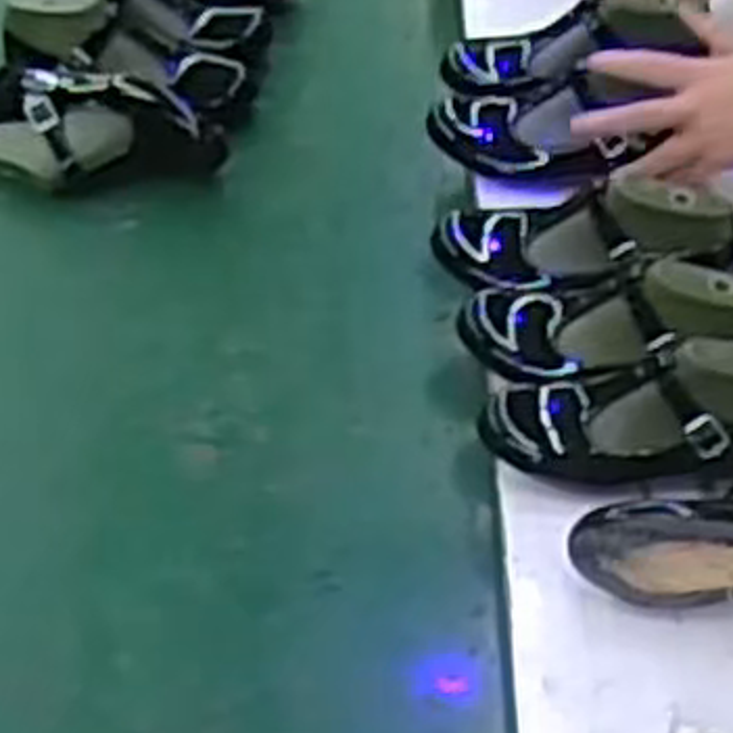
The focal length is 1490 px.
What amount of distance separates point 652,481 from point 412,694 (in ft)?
0.648

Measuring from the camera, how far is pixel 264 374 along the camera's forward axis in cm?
105.8

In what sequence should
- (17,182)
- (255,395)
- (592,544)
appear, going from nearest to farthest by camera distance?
(592,544), (255,395), (17,182)

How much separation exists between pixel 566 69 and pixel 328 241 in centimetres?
21.6

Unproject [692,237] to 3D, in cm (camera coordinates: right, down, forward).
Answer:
(21.3, -8.5, 97.7)

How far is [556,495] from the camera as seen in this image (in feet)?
2.954

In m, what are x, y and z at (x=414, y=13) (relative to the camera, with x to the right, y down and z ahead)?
(0.042, -0.298, 1.311)

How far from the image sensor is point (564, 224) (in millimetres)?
988

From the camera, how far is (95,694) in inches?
35.13

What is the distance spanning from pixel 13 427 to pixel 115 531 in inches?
4.86

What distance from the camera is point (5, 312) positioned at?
1.122m

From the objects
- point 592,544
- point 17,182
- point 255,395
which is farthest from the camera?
point 17,182

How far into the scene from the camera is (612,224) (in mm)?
982

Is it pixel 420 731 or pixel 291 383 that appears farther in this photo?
pixel 291 383

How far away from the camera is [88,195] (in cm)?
119.0

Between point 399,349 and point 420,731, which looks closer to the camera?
point 420,731

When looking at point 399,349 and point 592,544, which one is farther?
point 399,349

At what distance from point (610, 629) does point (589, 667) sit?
2.7 cm

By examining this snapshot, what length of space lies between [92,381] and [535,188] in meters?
0.341

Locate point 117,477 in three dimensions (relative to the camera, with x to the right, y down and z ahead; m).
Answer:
(-0.165, 0.075, 1.010)

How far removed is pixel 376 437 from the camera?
3.317 feet

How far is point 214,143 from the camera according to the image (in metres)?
1.179

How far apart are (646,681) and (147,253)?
1.725 feet
